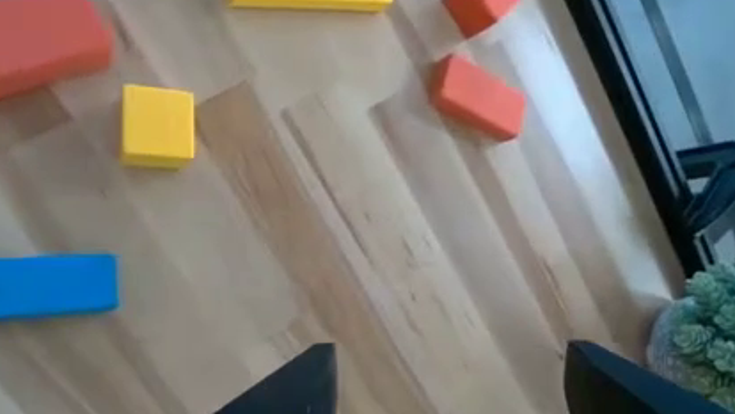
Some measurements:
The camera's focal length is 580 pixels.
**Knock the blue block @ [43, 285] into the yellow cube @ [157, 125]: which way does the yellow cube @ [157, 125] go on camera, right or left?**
right

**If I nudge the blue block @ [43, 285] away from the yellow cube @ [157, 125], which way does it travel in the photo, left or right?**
left

